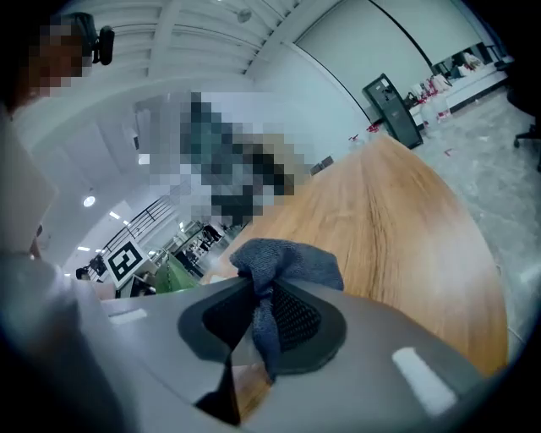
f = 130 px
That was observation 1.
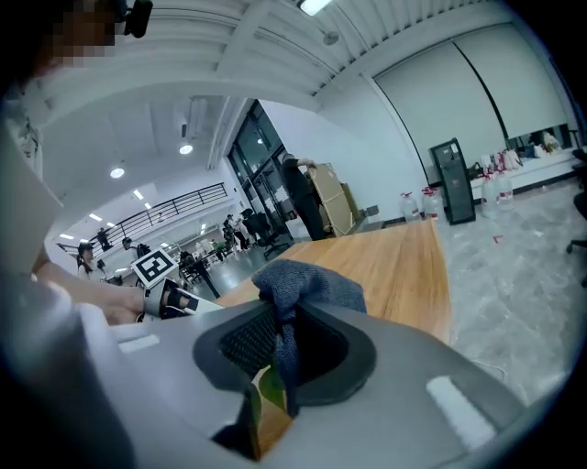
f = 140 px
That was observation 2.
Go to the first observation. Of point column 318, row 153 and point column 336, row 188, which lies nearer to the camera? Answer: Point column 336, row 188
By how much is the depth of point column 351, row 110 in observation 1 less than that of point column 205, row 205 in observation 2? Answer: 4.31 m
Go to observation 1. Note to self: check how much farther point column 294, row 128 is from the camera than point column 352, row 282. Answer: 2.23 m
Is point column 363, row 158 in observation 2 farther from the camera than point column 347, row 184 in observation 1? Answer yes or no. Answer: Yes
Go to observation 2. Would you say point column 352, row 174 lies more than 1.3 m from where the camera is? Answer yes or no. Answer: Yes
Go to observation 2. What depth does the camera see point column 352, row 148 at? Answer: 2.29 m
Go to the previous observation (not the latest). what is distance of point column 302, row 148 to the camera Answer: 2.55 m
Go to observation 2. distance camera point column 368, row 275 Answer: 0.41 m
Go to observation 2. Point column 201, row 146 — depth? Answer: 5.12 m
